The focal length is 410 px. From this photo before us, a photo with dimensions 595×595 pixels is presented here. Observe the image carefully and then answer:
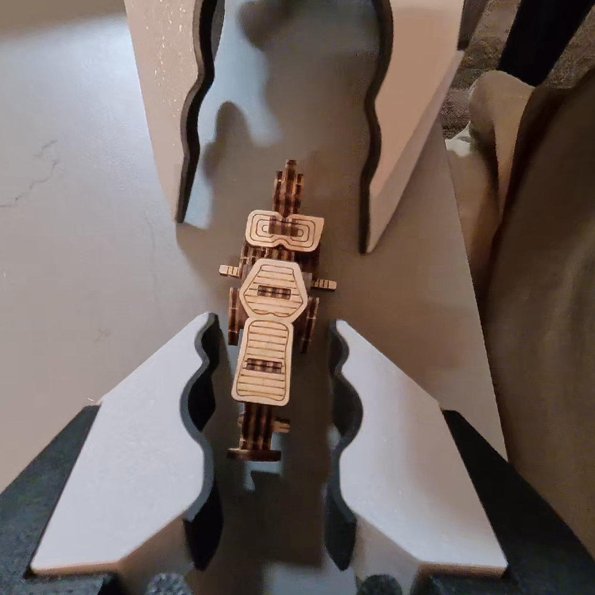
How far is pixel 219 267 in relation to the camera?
162mm

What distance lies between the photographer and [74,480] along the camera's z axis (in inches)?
2.73

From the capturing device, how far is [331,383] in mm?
148

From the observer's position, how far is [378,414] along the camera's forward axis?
0.296ft

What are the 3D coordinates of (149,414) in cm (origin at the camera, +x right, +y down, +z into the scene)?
(-3.3, 2.7, 8.7)

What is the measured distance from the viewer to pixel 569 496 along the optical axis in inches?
5.63

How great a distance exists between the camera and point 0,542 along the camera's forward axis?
0.06 metres

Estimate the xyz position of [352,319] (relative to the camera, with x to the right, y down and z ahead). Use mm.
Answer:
(21, 12, 159)

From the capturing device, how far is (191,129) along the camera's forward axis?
0.15 meters

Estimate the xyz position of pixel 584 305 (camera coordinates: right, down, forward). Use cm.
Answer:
(10.9, 0.7, 16.4)

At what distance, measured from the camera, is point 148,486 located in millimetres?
69

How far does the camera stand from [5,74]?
185 millimetres
